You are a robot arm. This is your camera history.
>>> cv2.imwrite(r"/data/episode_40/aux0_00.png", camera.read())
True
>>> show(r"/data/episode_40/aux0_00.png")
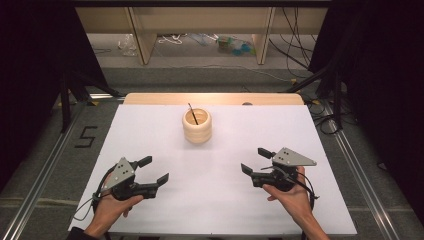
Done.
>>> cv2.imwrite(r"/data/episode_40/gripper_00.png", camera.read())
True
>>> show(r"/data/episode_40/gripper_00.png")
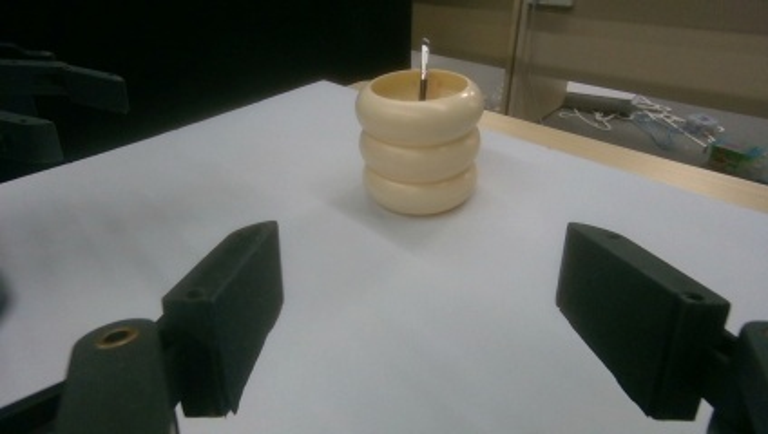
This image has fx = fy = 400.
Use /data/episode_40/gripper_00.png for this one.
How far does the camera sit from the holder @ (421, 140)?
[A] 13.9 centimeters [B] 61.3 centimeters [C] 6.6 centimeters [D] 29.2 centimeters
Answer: [D]
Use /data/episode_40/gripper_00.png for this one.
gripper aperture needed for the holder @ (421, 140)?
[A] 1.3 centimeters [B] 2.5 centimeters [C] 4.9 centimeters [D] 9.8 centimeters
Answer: [D]
